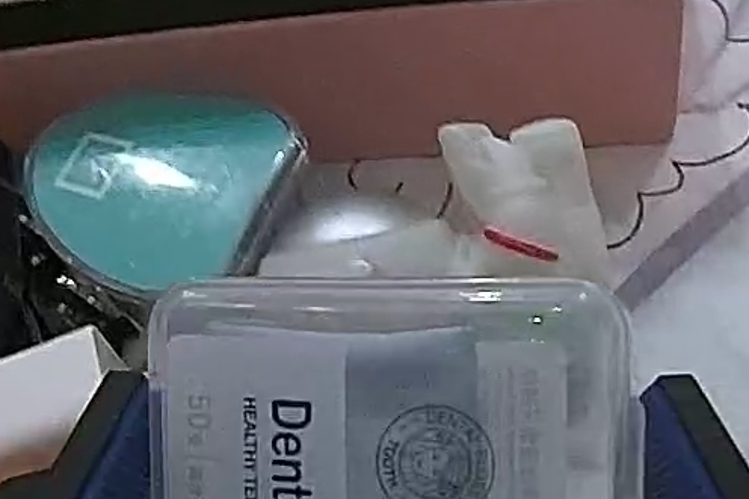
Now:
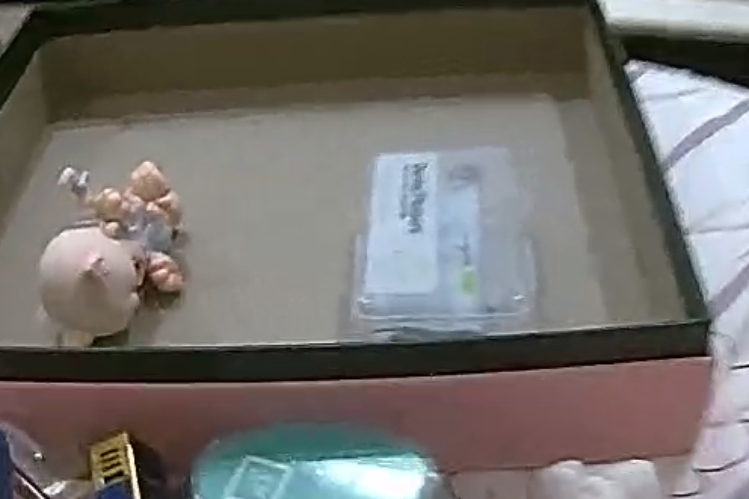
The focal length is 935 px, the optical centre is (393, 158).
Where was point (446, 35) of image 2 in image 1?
out of view
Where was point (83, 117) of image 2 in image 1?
out of view
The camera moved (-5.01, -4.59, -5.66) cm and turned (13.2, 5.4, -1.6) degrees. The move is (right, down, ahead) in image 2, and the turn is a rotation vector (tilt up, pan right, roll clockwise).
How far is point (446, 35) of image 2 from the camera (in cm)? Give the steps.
Match in image 1: out of view, so can't triangulate
Depth by eye ~ 45.2 cm
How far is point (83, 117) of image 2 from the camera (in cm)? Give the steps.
Match in image 1: out of view, so can't triangulate
Depth by eye ~ 45.9 cm
